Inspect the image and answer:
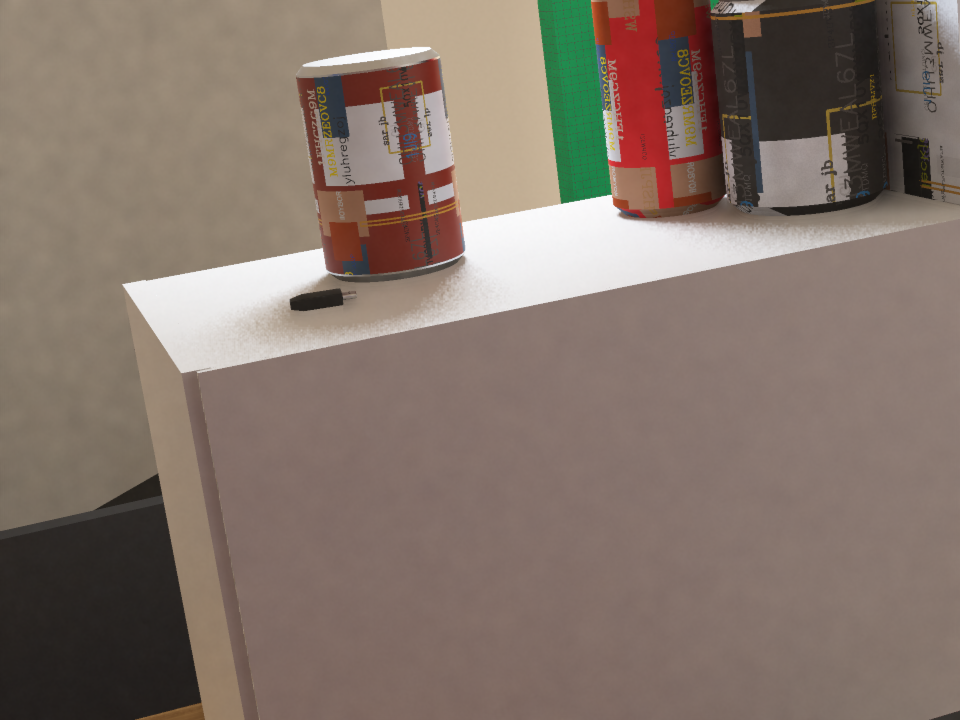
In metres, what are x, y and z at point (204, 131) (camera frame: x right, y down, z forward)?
(-0.853, -0.708, 5.003)

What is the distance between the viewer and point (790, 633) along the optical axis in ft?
2.642

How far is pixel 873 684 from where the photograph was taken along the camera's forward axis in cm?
82.8

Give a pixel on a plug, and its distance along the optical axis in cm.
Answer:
(320, 299), 77.4 cm

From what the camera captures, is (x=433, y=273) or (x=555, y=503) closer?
(x=555, y=503)

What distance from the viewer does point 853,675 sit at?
0.823 meters

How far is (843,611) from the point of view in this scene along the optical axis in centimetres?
81.3

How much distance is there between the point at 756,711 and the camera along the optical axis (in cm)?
80.8

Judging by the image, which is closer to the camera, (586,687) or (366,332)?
(366,332)

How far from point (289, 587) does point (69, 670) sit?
0.579 meters

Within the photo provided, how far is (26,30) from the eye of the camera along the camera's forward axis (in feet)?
14.103

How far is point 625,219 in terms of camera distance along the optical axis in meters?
0.898

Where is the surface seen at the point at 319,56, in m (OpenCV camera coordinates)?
(-0.556, -1.051, 5.594)

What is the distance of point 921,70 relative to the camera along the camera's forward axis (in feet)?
2.708

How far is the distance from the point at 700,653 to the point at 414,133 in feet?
0.959

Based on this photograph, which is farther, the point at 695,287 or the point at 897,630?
the point at 897,630

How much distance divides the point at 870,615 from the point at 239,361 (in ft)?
1.149

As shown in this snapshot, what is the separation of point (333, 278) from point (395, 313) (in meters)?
0.107
